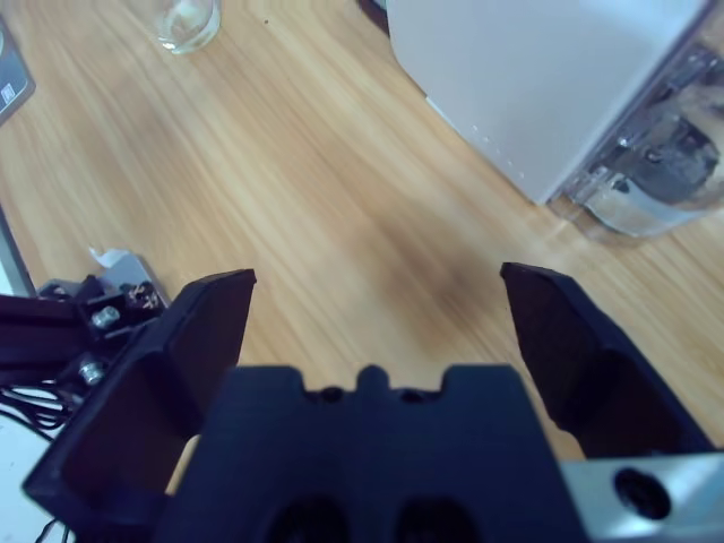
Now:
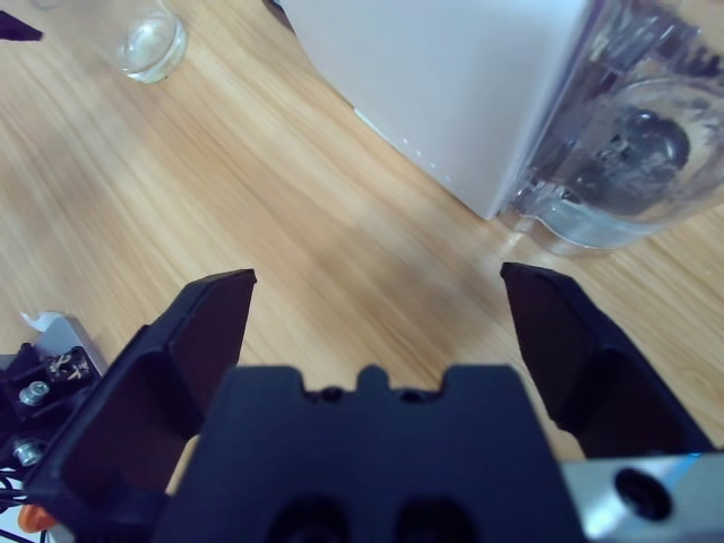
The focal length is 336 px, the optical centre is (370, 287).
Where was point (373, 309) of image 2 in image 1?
[428, 273]
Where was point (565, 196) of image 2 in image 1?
[615, 186]
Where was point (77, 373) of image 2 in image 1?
[149, 304]
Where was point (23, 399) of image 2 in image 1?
[95, 321]
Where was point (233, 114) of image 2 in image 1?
[313, 90]
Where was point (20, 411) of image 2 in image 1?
[93, 331]
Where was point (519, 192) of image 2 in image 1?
[575, 181]
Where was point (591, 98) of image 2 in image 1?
[666, 101]
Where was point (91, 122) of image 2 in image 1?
[172, 80]
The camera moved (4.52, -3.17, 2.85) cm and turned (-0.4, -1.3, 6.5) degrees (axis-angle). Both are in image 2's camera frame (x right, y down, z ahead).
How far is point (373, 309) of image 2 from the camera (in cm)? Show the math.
Same point in image 1: (428, 273)
Lens distortion: small
Corrected for the turn = (428, 273) rotated by (0.4, 1.3, -6.5) degrees = (434, 264)
Parallax in x = 434 − 373 = 61 px
Pixels from centre = 434 − 370 = 64 px
Depth = (focal length × move right − pixels from centre × move ahead) ÷ parallax = (336 × 4.52 − 64 × 2.85) ÷ 61 = (1518.72 − 182.4) ÷ 61 = 1336.32 ÷ 61 = 21.9 cm
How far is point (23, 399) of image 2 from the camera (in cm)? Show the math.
Same point in image 1: (95, 321)
Lens distortion: too large to triangulate
Estimated depth ≈ 22.0 cm
